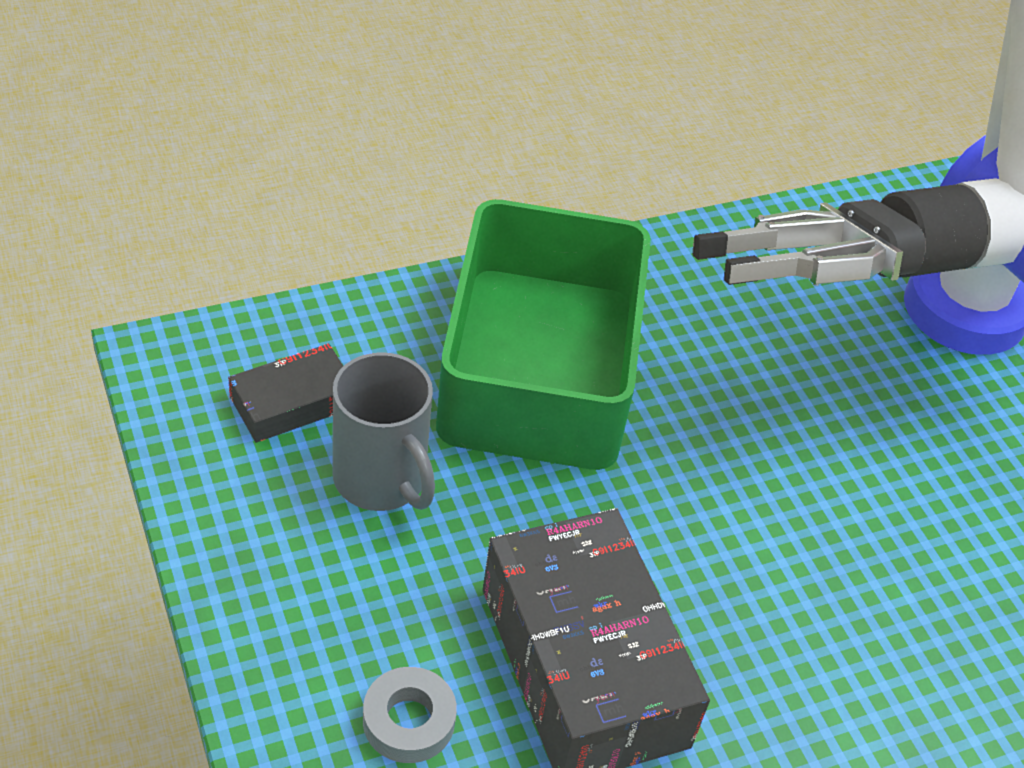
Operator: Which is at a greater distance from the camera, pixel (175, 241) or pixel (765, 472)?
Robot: pixel (175, 241)
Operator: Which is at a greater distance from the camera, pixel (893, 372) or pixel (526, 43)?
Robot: pixel (526, 43)
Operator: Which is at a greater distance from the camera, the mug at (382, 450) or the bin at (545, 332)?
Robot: bin
